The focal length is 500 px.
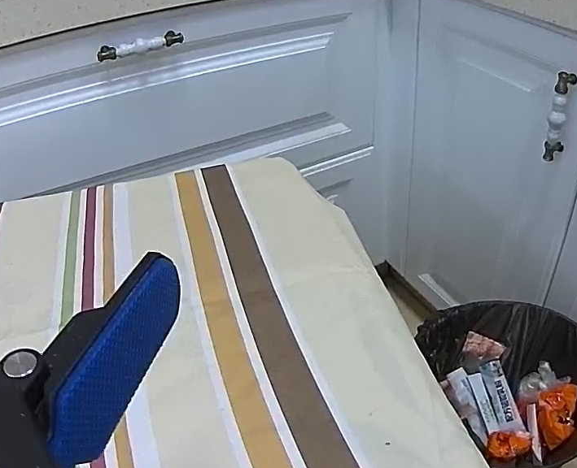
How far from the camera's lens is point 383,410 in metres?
0.323

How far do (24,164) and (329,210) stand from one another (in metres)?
0.439

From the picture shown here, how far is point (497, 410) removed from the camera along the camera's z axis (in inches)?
23.75

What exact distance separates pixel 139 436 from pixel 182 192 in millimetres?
297

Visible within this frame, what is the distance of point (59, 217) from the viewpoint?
522 mm

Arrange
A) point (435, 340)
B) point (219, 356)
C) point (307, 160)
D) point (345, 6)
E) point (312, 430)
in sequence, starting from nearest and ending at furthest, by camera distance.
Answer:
1. point (312, 430)
2. point (219, 356)
3. point (435, 340)
4. point (345, 6)
5. point (307, 160)

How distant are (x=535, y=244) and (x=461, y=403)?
259 millimetres

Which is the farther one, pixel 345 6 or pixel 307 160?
pixel 307 160

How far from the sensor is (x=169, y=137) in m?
0.721

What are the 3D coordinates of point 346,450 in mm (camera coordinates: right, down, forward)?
(30, 142, 303)

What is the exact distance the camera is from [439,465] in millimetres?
284

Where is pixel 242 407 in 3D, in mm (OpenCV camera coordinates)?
(-36, 122, 337)

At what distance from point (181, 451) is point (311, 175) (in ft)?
2.103

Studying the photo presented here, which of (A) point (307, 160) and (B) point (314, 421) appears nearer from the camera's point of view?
(B) point (314, 421)

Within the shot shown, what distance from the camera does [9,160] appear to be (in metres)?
0.625

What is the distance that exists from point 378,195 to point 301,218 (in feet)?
1.711

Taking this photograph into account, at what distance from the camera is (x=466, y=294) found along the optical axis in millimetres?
888

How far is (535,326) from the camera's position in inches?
25.49

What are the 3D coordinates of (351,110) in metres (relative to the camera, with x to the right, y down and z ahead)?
(0.109, -0.215, 0.849)

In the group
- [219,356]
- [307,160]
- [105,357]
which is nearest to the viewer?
[105,357]

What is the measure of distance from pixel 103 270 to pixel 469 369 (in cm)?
48.3

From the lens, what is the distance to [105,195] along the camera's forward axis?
1.815ft

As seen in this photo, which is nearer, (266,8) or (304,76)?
(266,8)
